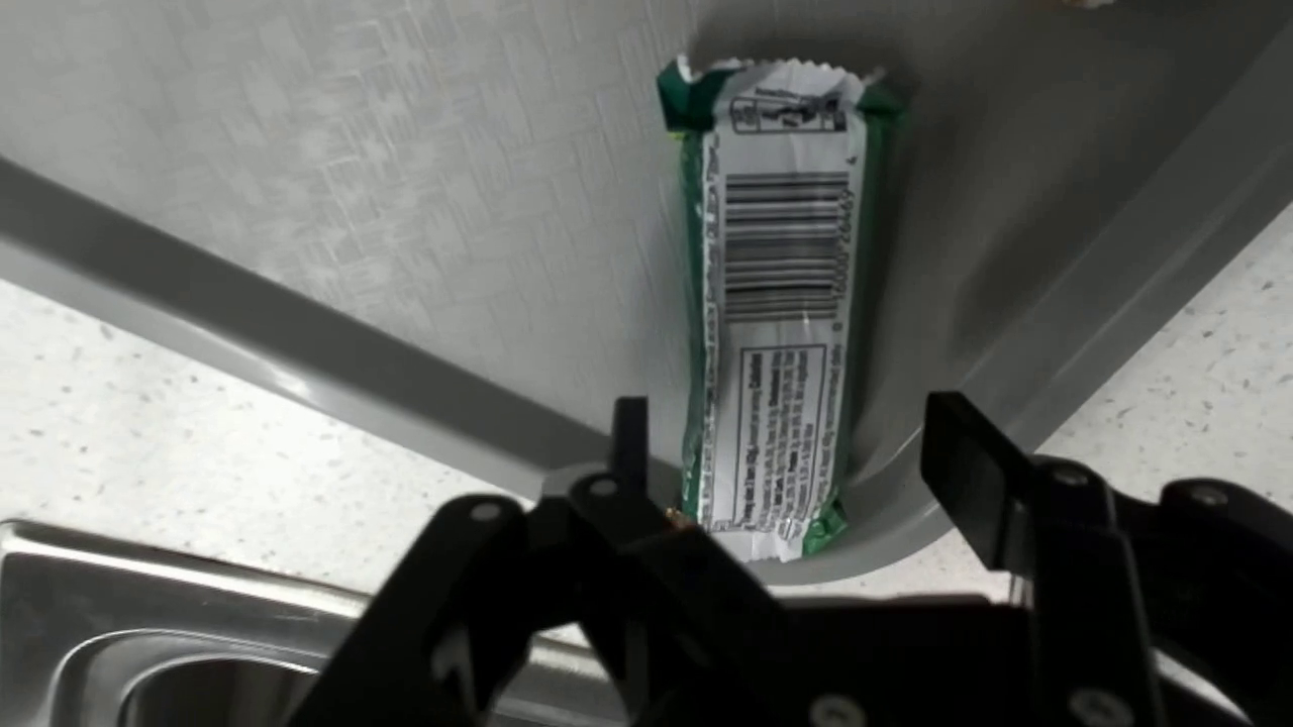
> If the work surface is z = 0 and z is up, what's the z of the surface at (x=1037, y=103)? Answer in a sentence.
Measured up from the work surface, the surface at (x=1037, y=103) is at 0.0 inches.
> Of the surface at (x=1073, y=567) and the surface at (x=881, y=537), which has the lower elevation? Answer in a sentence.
Of the surface at (x=1073, y=567) and the surface at (x=881, y=537), the surface at (x=881, y=537) is lower.
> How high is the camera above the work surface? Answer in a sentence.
The camera is 6.7 inches above the work surface.
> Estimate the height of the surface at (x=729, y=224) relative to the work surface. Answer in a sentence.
The surface at (x=729, y=224) is 0.8 inches above the work surface.
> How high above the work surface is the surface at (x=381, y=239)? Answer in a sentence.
Measured up from the work surface, the surface at (x=381, y=239) is at 0.0 inches.
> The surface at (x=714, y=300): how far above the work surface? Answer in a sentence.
Relative to the work surface, the height of the surface at (x=714, y=300) is 0.8 inches.
